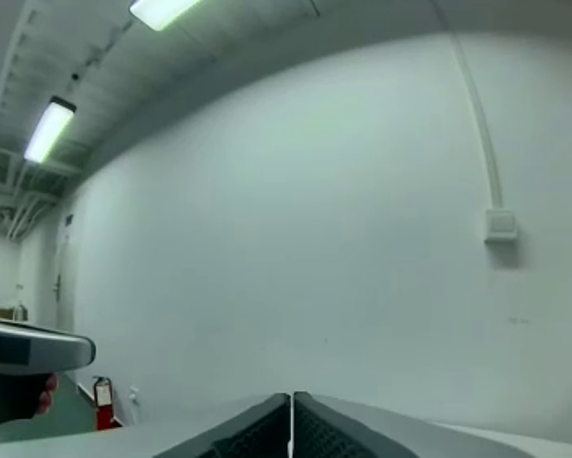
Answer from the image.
> Report the depth value at point (327,380). Give it in millimetres. Reply in plain English.
The range from the camera to point (327,380) is 723 mm.
> Are the camera and point (249,90) separated by more than 700 mm? Answer yes or no.
Yes
> Estimate the distance between the camera and point (140,161). Give it in millimetres. Reply in plain English.
The range from the camera to point (140,161) is 1729 mm.
> Determine the distance from point (355,75) to point (515,309). Give it in millimetres. Reply in plain English.
Point (355,75) and point (515,309) sit about 1059 mm from each other.
> how far away is point (355,75) from the camera in this shot
Give it in millimetres. Reply in plain English.
Point (355,75) has a depth from the camera of 988 mm.
